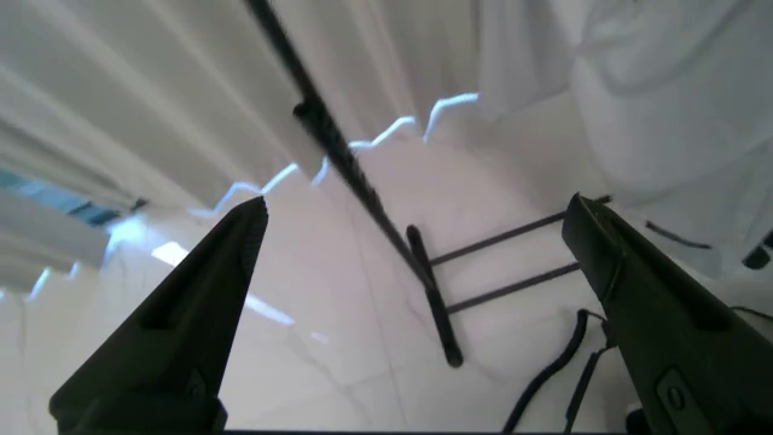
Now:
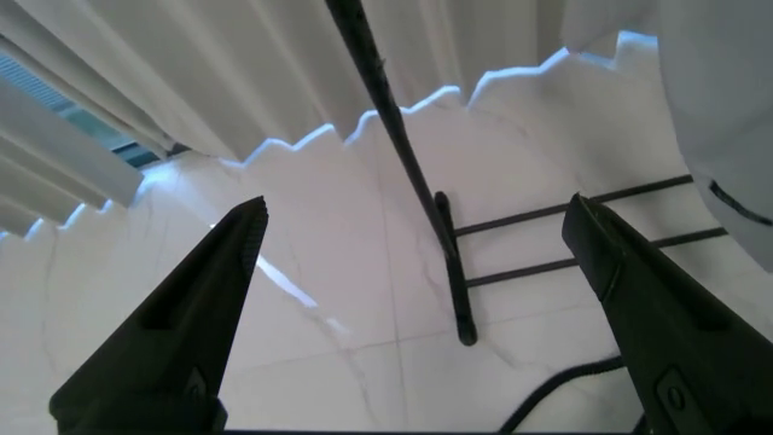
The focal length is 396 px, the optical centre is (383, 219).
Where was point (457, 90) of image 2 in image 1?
[412, 120]
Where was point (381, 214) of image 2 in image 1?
[358, 250]
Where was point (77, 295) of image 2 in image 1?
[58, 367]
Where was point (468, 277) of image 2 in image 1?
[447, 304]
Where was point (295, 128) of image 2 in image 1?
[260, 171]
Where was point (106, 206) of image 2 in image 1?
[74, 270]
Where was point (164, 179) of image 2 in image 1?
[132, 235]
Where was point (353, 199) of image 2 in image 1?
[329, 238]
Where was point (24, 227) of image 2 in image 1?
out of view
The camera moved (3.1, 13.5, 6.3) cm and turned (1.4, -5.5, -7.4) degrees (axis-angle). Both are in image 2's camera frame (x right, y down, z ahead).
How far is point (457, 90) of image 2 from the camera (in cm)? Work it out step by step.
Same point in image 1: (412, 120)
Lens distortion: small
Without the rotation = (412, 120) rotated by (-1.4, 5.5, 7.4) degrees = (462, 136)
Parallax in y = 136 - 90 = 46 px
Pixels from centre = 136 - 219 = -83 px
Depth = (focal length · move down - pixels from centre · move ahead) / parallax = (396 · 13.5 - (-83) · 6.3) / 46 = (5346 - (-522.9)) / 46 = 5868.9 / 46 = 127.6 cm
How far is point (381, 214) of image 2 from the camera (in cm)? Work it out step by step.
Same point in image 1: (358, 250)
Lens distortion: small
Without the rotation = (358, 250) rotated by (-1.4, 5.5, 7.4) degrees = (392, 259)
Parallax in y = 259 - 214 = 45 px
Pixels from centre = 259 - 219 = 40 px
Depth = (focal length · move down - pixels from centre · move ahead) / parallax = (396 · 13.5 - 40 · 6.3) / 45 = (5346 - 252) / 45 = 5094 / 45 = 113.2 cm
